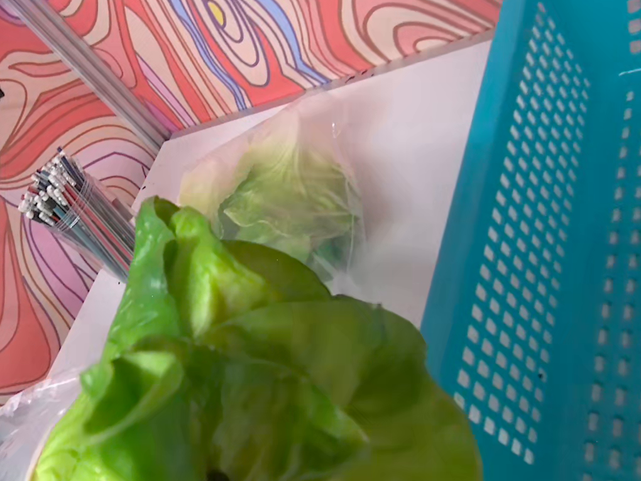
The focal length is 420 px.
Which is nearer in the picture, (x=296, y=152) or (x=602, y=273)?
(x=602, y=273)

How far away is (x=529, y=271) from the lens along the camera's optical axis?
0.278 meters

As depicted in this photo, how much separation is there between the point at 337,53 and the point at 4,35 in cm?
49.5

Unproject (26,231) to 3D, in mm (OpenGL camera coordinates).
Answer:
(-459, 16, -569)

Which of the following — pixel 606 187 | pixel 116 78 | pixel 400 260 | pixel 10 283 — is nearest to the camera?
pixel 606 187

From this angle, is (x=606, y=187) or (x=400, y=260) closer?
(x=606, y=187)

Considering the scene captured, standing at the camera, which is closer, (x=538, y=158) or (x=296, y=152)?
(x=538, y=158)

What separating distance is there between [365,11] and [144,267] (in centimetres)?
48.3

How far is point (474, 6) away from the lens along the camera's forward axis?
0.491 meters

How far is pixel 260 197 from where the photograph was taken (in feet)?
1.179

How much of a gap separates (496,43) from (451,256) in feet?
0.453

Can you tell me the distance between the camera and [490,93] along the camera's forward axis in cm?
28.2

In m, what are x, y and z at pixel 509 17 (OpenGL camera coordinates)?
(0.108, 0.126, -0.311)

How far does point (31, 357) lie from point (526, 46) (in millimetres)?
691

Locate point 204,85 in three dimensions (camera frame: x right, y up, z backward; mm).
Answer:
(-187, 232, -662)

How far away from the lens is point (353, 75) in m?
0.586

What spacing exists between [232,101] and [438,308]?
543mm

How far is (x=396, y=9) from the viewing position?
0.509 meters

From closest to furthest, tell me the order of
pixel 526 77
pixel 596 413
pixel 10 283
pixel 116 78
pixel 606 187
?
pixel 596 413 → pixel 526 77 → pixel 606 187 → pixel 10 283 → pixel 116 78

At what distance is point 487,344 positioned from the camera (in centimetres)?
24.0

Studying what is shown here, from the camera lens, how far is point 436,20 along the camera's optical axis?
0.509 m

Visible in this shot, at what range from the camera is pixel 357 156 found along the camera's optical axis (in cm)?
47.7

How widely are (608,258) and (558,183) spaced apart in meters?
0.049
